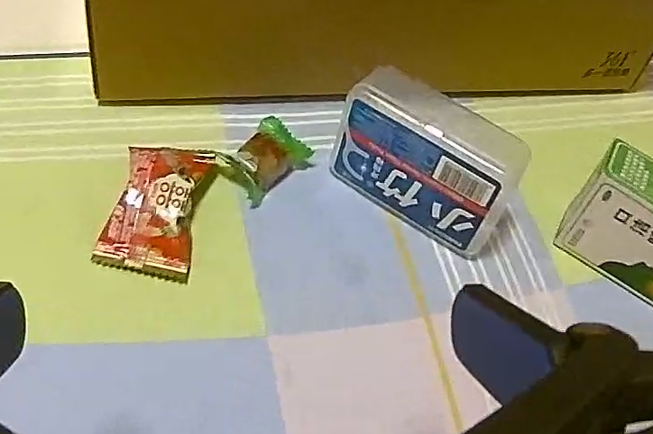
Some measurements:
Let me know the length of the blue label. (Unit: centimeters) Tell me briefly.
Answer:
Somewhere around 7.5cm.
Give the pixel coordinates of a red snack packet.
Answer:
column 154, row 212
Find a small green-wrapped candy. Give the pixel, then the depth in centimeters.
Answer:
column 267, row 160, 31.8cm
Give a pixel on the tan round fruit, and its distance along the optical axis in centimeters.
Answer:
No tan round fruit in view, so I can't say.
